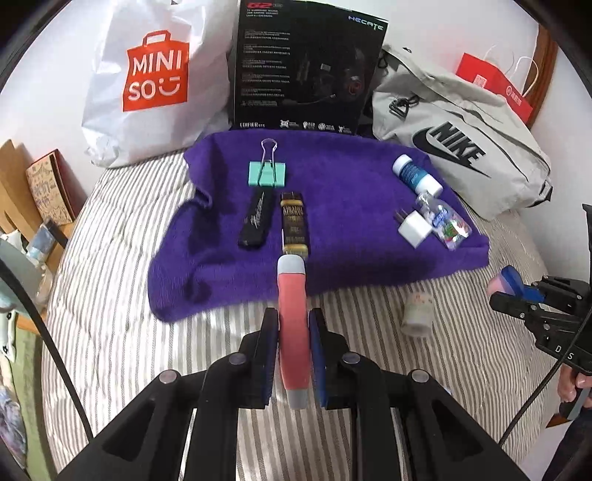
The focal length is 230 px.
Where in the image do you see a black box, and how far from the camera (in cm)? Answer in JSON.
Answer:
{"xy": [307, 67], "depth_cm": 24.1}

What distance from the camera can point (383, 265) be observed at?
0.177 meters

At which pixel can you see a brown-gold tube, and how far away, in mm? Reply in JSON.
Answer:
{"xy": [293, 226], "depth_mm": 211}

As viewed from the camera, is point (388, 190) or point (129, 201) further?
point (388, 190)

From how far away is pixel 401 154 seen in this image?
304mm

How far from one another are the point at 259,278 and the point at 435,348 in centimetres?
17.6

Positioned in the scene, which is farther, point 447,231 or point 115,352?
point 447,231

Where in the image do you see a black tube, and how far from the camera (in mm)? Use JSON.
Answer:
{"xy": [257, 222], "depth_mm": 207}

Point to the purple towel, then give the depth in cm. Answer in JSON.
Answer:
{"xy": [340, 207], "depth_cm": 24.7}

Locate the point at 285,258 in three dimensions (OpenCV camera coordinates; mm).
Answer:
(-4, 1, 133)

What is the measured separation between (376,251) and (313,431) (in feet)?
0.578

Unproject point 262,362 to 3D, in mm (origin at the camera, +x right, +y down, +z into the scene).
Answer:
(-11, 39, 77)

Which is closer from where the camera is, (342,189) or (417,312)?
(417,312)

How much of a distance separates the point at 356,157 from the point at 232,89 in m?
0.213

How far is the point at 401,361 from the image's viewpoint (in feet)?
0.543

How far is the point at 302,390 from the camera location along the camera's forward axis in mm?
104

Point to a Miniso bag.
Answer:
(155, 81)

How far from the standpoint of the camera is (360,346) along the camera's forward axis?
0.171m

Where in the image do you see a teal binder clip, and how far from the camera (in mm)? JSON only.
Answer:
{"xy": [267, 172], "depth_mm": 246}

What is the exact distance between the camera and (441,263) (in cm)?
19.5

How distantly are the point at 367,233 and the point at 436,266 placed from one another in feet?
0.273

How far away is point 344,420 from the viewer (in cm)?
13.6

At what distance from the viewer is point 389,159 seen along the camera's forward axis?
30.8 centimetres
